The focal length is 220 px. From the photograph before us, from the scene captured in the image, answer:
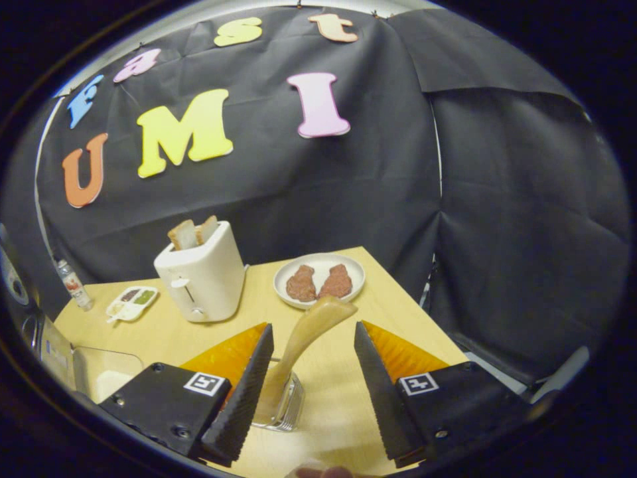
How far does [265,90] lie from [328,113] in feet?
0.750

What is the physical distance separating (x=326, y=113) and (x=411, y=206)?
47.9 centimetres

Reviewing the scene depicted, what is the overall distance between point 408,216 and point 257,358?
76.3 centimetres

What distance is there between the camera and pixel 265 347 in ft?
0.393

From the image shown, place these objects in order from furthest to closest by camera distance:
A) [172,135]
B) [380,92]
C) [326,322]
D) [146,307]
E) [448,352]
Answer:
[380,92], [172,135], [146,307], [448,352], [326,322]

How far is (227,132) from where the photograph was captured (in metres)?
0.542

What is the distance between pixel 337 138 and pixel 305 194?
234mm

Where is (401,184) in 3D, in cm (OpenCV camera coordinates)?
(29.5, -21.9, 70.0)

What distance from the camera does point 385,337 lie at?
118 mm

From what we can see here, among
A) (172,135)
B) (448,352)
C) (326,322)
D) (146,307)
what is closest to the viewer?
(326,322)

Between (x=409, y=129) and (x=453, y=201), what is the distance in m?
0.348

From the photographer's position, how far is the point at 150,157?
491 millimetres

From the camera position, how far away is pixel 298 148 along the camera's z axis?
0.600m

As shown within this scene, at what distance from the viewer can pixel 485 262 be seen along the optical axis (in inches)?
23.20

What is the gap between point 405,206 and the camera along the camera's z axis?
731 millimetres

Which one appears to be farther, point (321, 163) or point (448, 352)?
point (321, 163)

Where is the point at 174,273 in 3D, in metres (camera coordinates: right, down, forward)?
(-0.243, 0.066, 0.298)

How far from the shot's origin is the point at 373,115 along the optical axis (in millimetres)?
601

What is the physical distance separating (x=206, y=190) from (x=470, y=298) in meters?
1.043

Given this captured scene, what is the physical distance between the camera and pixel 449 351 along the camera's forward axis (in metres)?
0.233

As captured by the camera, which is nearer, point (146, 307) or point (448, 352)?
point (448, 352)

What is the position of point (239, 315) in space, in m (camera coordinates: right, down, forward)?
(-0.157, 0.173, 0.383)

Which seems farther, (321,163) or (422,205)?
(422,205)
